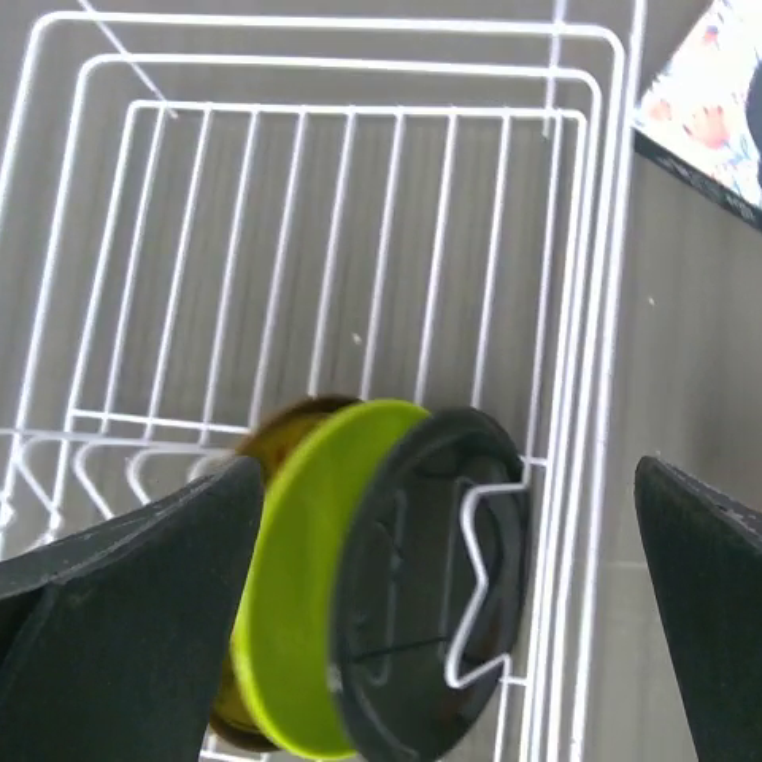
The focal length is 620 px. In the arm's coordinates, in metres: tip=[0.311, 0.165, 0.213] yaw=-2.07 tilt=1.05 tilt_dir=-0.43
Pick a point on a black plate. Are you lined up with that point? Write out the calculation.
Black plate: at (419, 707)
Where the gripper would land if it went straight down: (491, 482)
Offset right in the image ≈ -0.026 m
Offset up in the image ≈ -0.092 m
Image right, in the arm's axes = (cos(yaw), sin(yaw)) = (cos(-2.07), sin(-2.07)) = (-0.479, -0.878)
Image up, in the arm's axes = (-sin(yaw), cos(yaw)) = (0.878, -0.479)
Move = offset right · image right + offset up · image up = -0.026 · (-0.479, -0.878) + (-0.092) · (0.878, -0.479) = (-0.068, 0.067) m
Goal = tip + move = (0.311, 0.165) + (-0.068, 0.067) = (0.243, 0.232) m
Distance to move = √((-0.068)² + 0.067²) = 0.095 m
Lined up (within 0.02 m)? 0.095 ≥ 0.02, so no
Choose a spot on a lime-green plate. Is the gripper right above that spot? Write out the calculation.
Lime-green plate: at (281, 626)
Where the gripper would land if it went straight down: (491, 482)
Offset right in the image ≈ -0.072 m
Offset up in the image ≈ -0.054 m
Image right, in the arm's axes = (cos(yaw), sin(yaw)) = (cos(-2.07), sin(-2.07)) = (-0.479, -0.878)
Image up, in the arm's axes = (-sin(yaw), cos(yaw)) = (0.878, -0.479)
Move = offset right · image right + offset up · image up = -0.072 · (-0.479, -0.878) + (-0.054) · (0.878, -0.479) = (-0.013, 0.089) m
Goal = tip + move = (0.311, 0.165) + (-0.013, 0.089) = (0.298, 0.254) m
Distance to move = √((-0.013)² + 0.089²) = 0.090 m
Lined up (within 0.02 m)? 0.090 ≥ 0.02, so no
